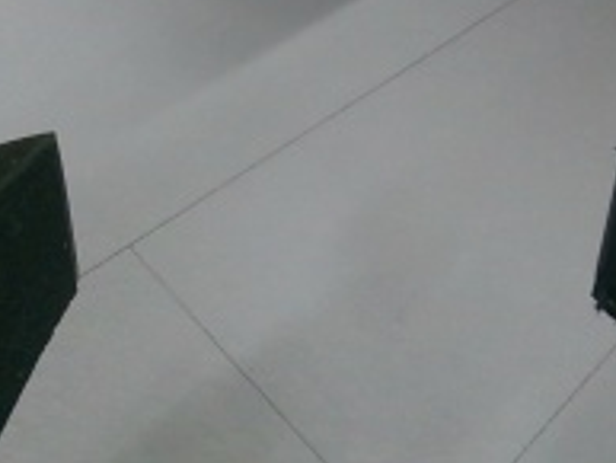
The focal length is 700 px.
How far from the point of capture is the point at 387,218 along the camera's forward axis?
0.177 m

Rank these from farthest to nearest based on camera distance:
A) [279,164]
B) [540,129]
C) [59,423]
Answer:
[540,129] → [279,164] → [59,423]

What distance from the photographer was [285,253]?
0.549 ft

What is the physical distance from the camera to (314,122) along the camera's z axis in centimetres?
19.2

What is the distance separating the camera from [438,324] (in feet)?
0.531

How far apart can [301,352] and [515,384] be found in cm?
4.8

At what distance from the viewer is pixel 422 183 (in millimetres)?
185

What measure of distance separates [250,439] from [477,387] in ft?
0.168

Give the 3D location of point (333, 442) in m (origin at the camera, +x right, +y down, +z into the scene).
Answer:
(0.005, 0.043, 0.143)

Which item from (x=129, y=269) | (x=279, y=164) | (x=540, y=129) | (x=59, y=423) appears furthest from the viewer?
(x=540, y=129)

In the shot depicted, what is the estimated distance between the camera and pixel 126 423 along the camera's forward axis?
0.457 feet

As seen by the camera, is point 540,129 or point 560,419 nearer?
point 560,419

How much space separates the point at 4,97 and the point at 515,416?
0.151 metres

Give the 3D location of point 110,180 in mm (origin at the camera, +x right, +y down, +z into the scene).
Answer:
(-50, -13, 173)

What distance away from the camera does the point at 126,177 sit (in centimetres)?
17.4

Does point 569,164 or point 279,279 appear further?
point 569,164

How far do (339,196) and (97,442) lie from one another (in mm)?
83

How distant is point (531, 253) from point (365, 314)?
1.90 inches

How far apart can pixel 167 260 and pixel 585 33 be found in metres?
0.160

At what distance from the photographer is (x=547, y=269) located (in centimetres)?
17.5

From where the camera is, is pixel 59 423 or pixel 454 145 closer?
pixel 59 423

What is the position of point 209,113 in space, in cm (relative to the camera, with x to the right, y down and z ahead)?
(-2.7, -3.2, 18.9)

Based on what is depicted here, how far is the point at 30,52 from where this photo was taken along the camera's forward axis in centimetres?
19.4
